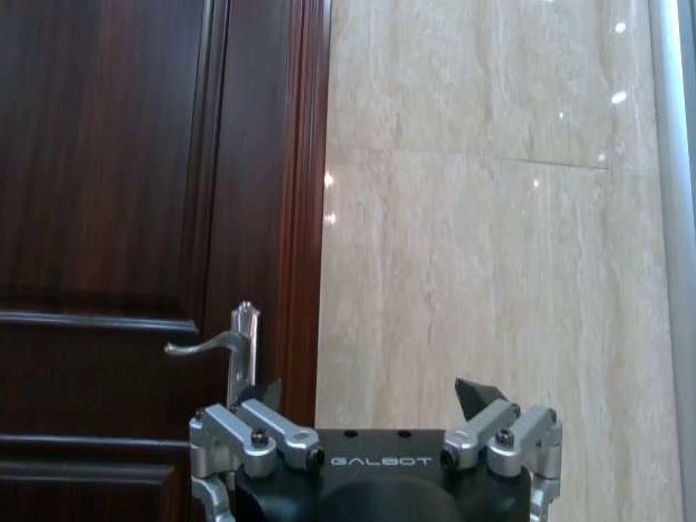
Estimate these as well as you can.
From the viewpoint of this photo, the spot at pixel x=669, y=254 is 20.2 in away.
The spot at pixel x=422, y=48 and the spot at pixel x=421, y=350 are 13.1 in apart.
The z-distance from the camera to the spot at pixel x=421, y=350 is 19.0 in.
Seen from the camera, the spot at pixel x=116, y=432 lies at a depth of 21.1 in.
